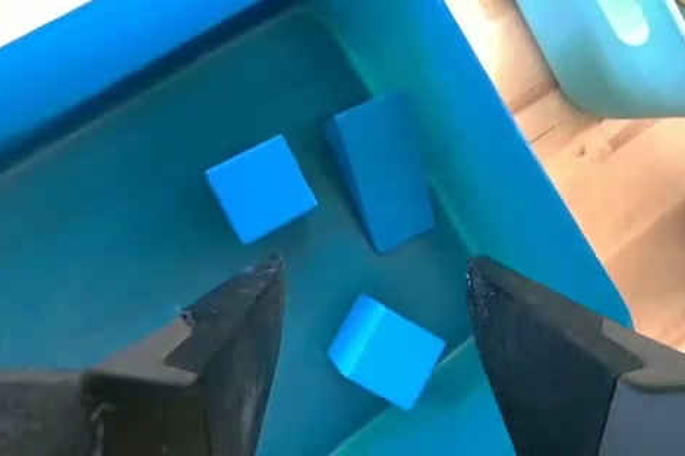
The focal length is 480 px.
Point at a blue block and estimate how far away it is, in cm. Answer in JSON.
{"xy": [385, 352], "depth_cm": 17.6}
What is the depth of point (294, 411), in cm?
19.7
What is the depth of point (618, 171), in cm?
24.1
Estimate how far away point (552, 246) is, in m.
0.170
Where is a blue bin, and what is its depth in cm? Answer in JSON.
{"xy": [53, 236], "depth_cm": 17.7}
